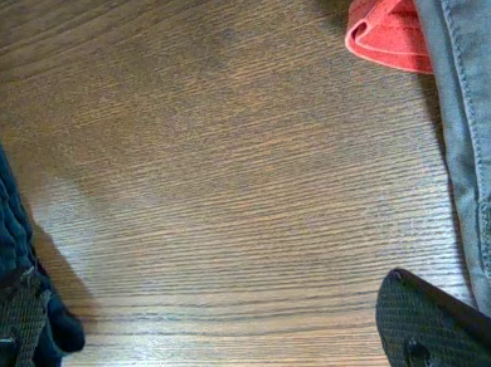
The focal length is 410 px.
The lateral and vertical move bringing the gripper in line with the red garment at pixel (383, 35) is 6.4 cm to the right and 4.4 cm up.
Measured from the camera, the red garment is 15.1 cm away.
